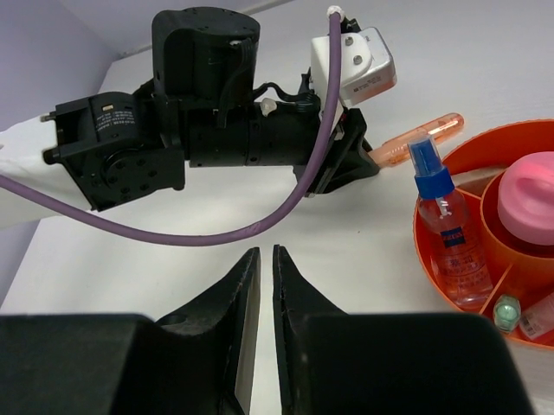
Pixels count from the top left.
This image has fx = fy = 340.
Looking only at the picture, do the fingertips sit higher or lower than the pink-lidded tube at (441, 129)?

lower

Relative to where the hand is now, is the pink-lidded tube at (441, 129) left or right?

right

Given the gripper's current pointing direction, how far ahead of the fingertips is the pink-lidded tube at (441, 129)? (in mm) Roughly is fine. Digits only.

207

